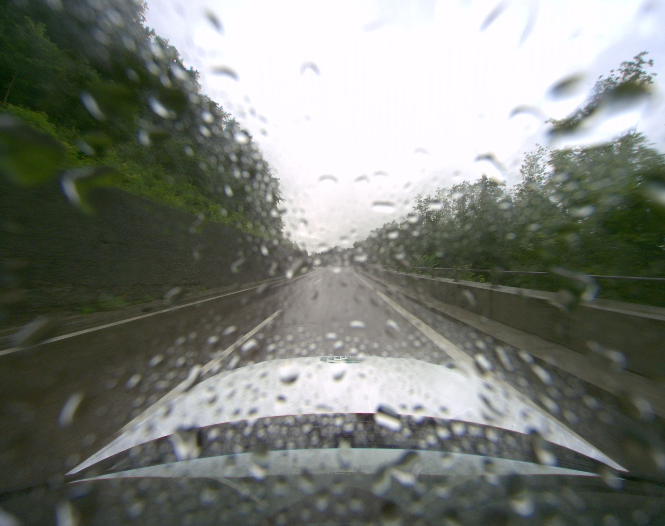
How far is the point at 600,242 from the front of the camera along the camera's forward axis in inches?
258

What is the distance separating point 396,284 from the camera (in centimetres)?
1516

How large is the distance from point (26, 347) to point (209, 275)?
32.9 ft

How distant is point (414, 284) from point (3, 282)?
13076mm

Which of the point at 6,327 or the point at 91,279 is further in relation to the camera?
the point at 91,279

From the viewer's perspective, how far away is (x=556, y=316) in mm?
3981

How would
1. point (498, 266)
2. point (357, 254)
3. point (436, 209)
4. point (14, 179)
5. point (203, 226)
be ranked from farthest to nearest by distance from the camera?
point (436, 209)
point (357, 254)
point (498, 266)
point (203, 226)
point (14, 179)

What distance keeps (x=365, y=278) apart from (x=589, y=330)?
3514 centimetres

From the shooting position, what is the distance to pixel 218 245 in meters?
17.5

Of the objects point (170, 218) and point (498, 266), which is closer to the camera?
point (170, 218)

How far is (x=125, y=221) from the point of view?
9.94 m

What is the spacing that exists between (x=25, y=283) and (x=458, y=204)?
179 feet

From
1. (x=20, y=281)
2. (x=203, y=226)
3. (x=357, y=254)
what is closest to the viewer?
(x=20, y=281)

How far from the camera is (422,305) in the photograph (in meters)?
8.35

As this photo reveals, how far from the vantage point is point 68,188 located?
318 inches

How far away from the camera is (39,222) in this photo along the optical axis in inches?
274

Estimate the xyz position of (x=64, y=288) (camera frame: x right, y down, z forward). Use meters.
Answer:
(-7.72, 0.75, 7.04)

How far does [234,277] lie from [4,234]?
40.4ft

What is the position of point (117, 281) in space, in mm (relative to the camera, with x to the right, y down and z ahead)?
(-7617, 684, 8631)

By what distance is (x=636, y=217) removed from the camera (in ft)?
20.5

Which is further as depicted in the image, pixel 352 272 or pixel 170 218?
pixel 352 272

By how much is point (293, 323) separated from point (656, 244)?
9495 mm

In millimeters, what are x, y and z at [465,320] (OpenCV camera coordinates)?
(2983, 1353, 5775)
